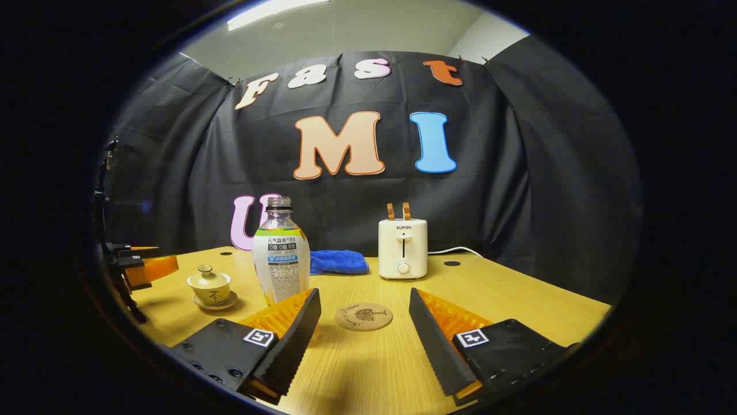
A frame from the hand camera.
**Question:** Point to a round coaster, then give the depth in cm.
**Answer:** x=363, y=317, 25.7 centimeters

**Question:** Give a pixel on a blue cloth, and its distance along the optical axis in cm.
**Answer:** x=339, y=262, 55.3 centimeters

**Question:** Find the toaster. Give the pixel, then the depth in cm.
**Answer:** x=403, y=248, 43.4 centimeters

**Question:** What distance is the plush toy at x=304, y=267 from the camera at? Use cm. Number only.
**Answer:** Can't see any plush toy

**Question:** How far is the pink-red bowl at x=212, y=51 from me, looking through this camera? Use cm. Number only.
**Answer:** Not visible

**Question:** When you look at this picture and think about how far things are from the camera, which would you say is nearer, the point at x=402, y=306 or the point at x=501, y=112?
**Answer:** point at x=402, y=306

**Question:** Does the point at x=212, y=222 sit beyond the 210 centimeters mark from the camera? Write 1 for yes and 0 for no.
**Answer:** 0

